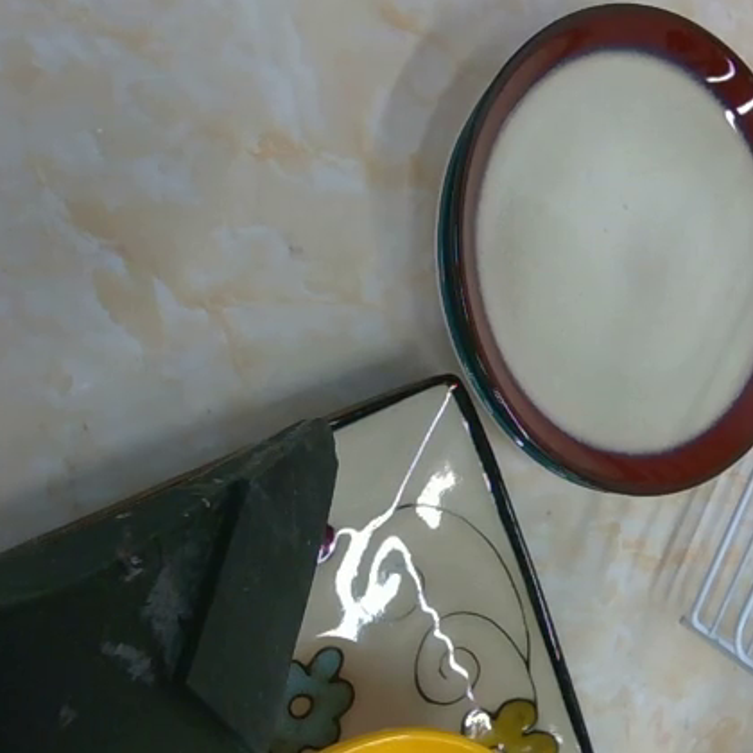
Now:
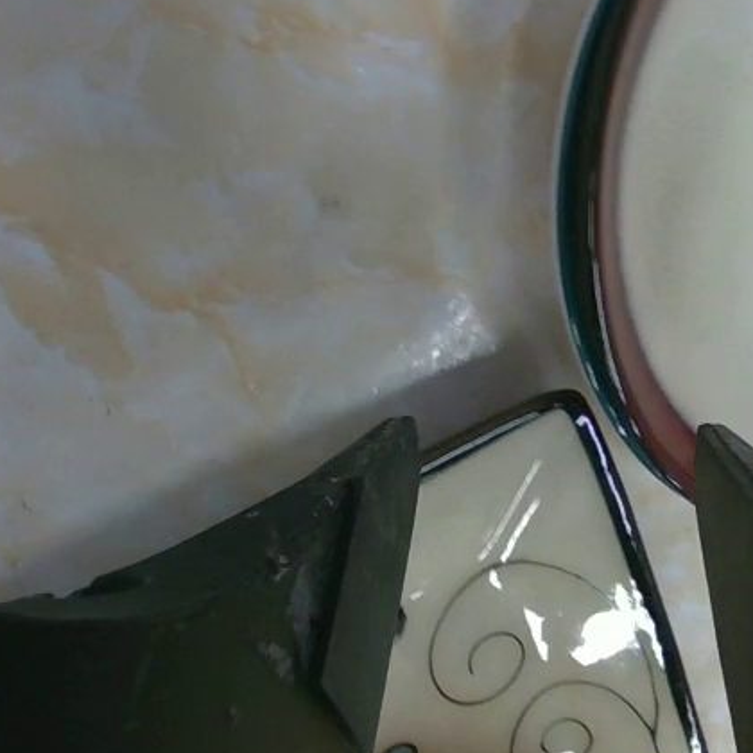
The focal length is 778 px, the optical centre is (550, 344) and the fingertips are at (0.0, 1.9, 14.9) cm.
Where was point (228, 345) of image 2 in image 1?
[226, 333]
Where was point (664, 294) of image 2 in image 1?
[511, 313]
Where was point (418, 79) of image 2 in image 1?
[352, 181]
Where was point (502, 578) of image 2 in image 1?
[406, 517]
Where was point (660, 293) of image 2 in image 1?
[509, 319]
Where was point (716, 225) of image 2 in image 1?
[544, 279]
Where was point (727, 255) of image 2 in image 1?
[553, 299]
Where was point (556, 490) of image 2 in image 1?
[442, 447]
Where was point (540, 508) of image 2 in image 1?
[431, 461]
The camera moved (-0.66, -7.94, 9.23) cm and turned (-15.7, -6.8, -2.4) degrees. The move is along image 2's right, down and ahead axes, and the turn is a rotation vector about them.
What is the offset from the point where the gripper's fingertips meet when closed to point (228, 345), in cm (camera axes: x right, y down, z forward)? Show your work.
In image 1: (226, 333)
Lens distortion: small
With the camera's turn undone = (226, 333) rotated by (15.7, 6.8, 2.4) degrees = (324, 106)
Parallax in y = 106 − 345 = -239 px
Pixels from centre = 106 − 344 = -238 px
Depth = (focal length × move down − pixels from centre × move ahead) ÷ parallax = (778 × (-7.94) − (-238) × 9.23) ÷ (-239) = (-6177.32 − (-2196.74)) ÷ (-239) = -3980.58 ÷ (-239) = 16.7 cm
Right of the camera = (x − centre x) × depth ÷ focal length = (228 − 550) × 16.7 ÷ 778 = -6.9 cm
Down from the camera = (y − centre y) × depth ÷ focal length = (345 − 344) × 16.7 ÷ 778 = 0.0 cm
Offset = (right, down, depth) − fingertips = (-6.9, 0.0, 16.7) − (0.0, 1.9, 14.9) = (-6.9, -1.9, 1.8) cm
Would the fingertips close on that exact spot? no
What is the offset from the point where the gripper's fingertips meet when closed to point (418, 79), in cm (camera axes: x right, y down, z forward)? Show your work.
In image 1: (352, 181)
Lens distortion: small
With the camera's turn undone = (352, 181) rotated by (15.7, 6.8, 2.4) degrees = (445, -62)
Parallax in y = -62 − 79 = -141 px
Pixels from centre = -62 − 344 = -406 px
Depth = (focal length × move down − pixels from centre × move ahead) ÷ parallax = (778 × (-7.94) − (-406) × 9.23) ÷ (-141) = (-6177.32 − (-3747.38)) ÷ (-141) = -2429.94 ÷ (-141) = 17.2 cm
Right of the camera = (x − centre x) × depth ÷ focal length = (418 − 550) × 17.2 ÷ 778 = -2.9 cm
Down from the camera = (y − centre y) × depth ÷ focal length = (79 − 344) × 17.2 ÷ 778 = -5.9 cm
Offset = (right, down, depth) − fingertips = (-2.9, -5.9, 17.2) − (0.0, 1.9, 14.9) = (-2.9, -7.8, 2.3) cm
Would the fingertips close on that exact spot? no
